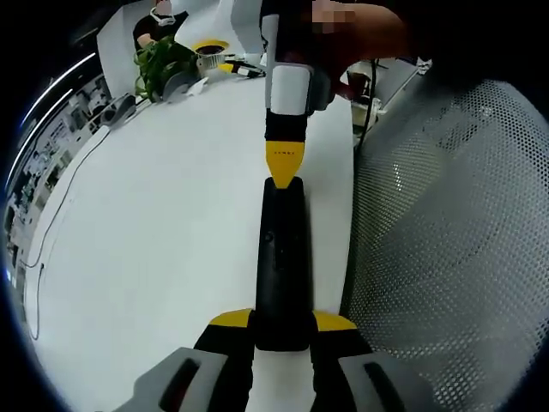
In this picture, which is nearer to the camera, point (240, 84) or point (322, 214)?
point (322, 214)

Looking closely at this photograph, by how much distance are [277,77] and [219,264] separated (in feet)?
0.464

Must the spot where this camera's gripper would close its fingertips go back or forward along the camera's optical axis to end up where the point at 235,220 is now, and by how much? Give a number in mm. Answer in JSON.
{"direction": "forward", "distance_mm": 39}

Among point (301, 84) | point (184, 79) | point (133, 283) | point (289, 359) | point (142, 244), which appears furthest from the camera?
point (184, 79)

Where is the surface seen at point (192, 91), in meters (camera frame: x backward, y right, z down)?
(-0.382, -0.265, -0.372)

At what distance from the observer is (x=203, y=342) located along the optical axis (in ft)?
0.212

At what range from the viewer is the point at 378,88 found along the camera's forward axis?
778 mm

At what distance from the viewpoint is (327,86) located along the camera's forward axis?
92mm

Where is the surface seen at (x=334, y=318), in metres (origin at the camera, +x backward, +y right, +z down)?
(-0.091, 0.030, 0.058)

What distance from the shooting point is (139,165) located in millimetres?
219

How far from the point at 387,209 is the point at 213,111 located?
344 millimetres

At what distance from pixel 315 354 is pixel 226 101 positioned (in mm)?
426

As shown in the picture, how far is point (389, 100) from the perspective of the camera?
62.2 centimetres

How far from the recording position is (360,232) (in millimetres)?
158

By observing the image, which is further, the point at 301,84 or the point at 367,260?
the point at 367,260

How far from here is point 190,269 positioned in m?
0.139

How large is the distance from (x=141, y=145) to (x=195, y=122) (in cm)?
12.4

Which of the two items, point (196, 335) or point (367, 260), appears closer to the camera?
point (196, 335)

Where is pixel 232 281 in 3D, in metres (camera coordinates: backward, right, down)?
(-0.135, -0.041, 0.050)

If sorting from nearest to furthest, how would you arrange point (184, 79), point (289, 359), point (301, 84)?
1. point (301, 84)
2. point (289, 359)
3. point (184, 79)

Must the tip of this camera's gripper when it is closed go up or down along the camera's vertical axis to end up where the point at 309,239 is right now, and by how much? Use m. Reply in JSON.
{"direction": "up", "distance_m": 0.033}

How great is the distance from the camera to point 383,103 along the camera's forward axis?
0.663 m

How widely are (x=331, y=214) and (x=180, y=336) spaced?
0.572ft

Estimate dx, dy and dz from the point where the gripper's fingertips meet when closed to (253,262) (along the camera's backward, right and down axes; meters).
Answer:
(-0.019, -0.022, -0.015)

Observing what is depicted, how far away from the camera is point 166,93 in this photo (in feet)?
1.165

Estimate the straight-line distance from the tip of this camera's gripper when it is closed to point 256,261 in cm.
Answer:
3.2

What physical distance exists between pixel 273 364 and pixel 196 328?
6.6 cm
